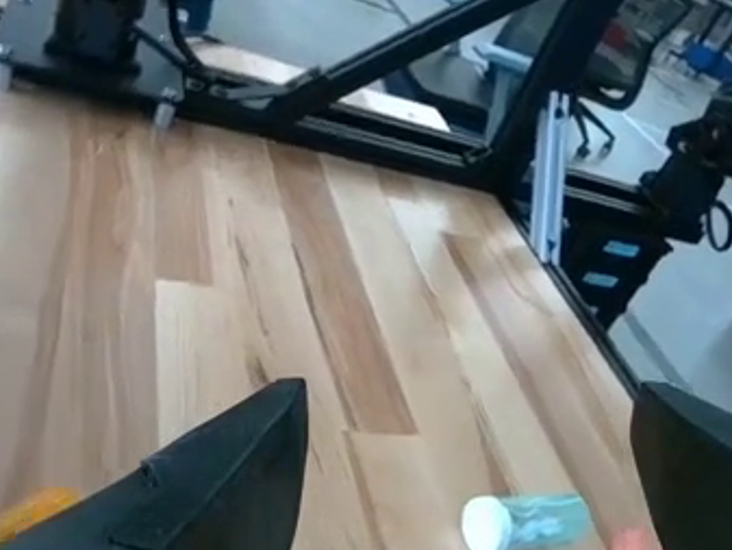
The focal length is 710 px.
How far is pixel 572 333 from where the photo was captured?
52.4 centimetres

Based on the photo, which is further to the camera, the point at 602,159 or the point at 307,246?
the point at 602,159

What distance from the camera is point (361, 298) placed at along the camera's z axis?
459 millimetres

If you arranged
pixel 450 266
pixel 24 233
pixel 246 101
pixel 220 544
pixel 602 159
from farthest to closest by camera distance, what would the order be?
1. pixel 602 159
2. pixel 246 101
3. pixel 450 266
4. pixel 24 233
5. pixel 220 544

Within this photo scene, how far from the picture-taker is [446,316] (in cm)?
47.9

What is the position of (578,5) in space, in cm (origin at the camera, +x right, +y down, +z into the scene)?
(17.9, -22.7, 58.4)

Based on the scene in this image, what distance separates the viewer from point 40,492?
27.5 cm

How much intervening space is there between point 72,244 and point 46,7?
0.266 m

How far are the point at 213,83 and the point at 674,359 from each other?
239.1 cm

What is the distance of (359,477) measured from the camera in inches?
13.29

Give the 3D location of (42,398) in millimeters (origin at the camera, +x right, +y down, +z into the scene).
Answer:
(-137, 53, 309)

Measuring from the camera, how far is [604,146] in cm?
377.4

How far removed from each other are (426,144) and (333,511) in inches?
17.27

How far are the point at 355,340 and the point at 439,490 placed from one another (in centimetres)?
10.9

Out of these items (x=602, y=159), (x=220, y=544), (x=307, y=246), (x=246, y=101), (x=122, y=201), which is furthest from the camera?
(x=602, y=159)

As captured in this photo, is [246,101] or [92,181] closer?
[92,181]

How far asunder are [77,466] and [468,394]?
21.9 cm

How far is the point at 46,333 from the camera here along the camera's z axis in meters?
0.340

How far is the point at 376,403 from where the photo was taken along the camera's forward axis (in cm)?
38.4

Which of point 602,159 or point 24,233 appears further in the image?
point 602,159

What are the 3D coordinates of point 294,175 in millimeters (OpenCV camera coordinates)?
(-55, -78, 563)

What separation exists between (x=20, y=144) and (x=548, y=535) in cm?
39.0

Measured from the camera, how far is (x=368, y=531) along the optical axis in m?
0.313
